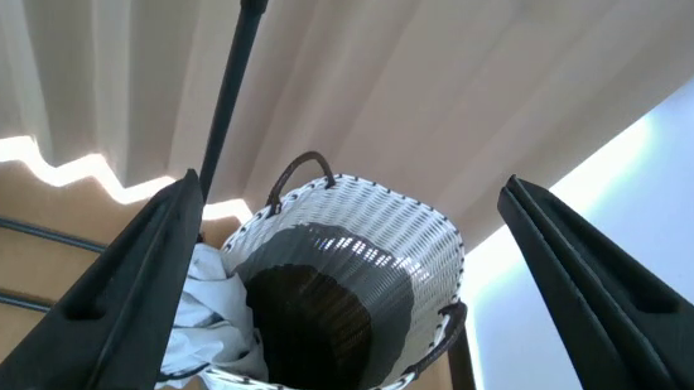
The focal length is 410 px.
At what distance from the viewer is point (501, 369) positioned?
3.144ft

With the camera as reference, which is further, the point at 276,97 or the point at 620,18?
the point at 276,97

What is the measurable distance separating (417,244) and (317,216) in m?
0.203

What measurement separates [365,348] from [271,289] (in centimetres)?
24.0

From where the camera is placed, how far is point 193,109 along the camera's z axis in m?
0.902

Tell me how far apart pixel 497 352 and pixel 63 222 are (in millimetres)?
1036

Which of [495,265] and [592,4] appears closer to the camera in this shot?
[592,4]

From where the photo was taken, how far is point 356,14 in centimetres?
78.0

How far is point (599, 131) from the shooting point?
852mm

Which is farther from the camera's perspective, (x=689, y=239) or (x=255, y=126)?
(x=255, y=126)

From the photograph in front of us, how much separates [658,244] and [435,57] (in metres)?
0.527

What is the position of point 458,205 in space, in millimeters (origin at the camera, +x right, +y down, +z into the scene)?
(291, 27, 1089)

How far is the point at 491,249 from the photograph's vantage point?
1098mm

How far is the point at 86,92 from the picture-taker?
0.856 meters

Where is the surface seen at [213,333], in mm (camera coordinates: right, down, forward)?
(-157, 164, 470)

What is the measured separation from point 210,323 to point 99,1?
61.3cm

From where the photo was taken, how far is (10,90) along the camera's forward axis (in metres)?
0.837

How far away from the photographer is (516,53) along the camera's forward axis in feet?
2.590

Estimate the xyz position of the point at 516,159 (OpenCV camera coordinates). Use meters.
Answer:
(0.384, -0.080, 0.952)

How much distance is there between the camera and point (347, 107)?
3.055 ft

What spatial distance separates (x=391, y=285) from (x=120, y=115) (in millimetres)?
704
